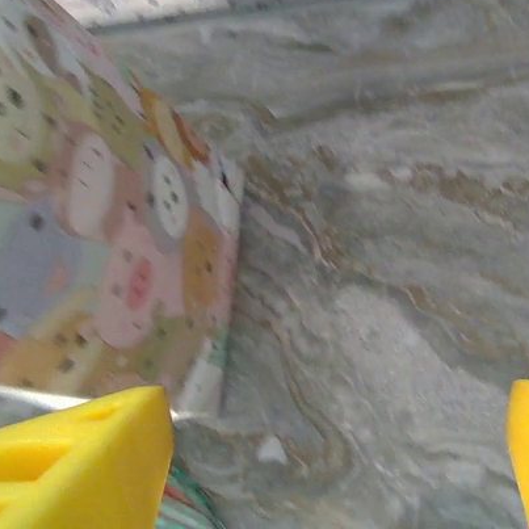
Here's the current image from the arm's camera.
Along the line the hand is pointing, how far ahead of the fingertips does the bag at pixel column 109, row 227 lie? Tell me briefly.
Estimated 151 mm.
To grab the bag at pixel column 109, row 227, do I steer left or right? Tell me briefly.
Left.
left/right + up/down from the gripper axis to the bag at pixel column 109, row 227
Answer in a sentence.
It's 108 mm to the left and 39 mm down.
